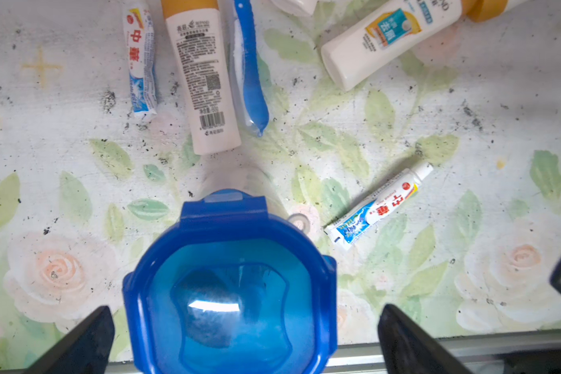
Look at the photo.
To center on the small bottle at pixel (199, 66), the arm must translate left.
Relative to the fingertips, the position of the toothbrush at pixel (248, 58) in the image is higher.
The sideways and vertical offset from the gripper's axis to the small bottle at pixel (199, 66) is 3.7cm to the left and 6.2cm up.
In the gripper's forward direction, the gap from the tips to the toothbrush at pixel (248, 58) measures 16.6cm.
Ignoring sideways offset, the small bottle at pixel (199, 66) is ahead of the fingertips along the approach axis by 15.1cm.
